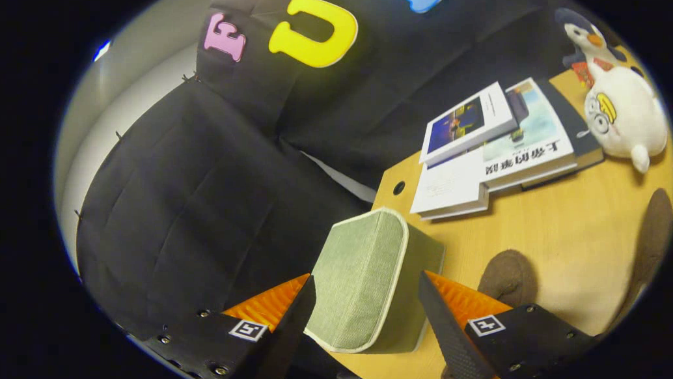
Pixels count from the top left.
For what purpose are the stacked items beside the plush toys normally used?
They are books, which are normally used for reading.
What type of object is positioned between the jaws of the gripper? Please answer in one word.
Box
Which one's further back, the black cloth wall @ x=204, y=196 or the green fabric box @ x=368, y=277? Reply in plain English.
The black cloth wall is farther.
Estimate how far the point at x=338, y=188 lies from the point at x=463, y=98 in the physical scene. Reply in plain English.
It comes to 32.5 inches.
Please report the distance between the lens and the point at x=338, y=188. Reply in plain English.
The camera is 46.6 inches from the point at x=338, y=188.
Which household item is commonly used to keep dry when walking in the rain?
An umbrella
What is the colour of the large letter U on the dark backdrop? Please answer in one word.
Yellow
